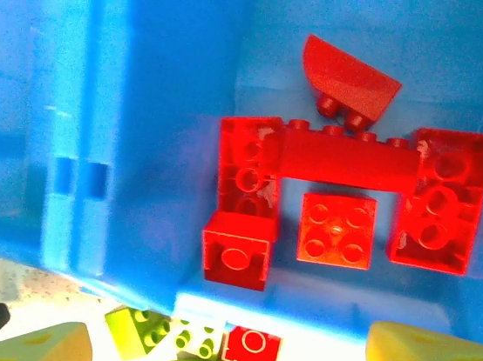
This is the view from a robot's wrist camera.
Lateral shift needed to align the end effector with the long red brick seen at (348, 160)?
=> 5.3 centimeters right.
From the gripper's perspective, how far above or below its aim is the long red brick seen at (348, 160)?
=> 2.7 centimeters up.
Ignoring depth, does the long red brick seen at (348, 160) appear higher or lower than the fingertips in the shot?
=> Higher.
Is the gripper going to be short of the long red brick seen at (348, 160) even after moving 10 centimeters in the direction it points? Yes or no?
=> No.
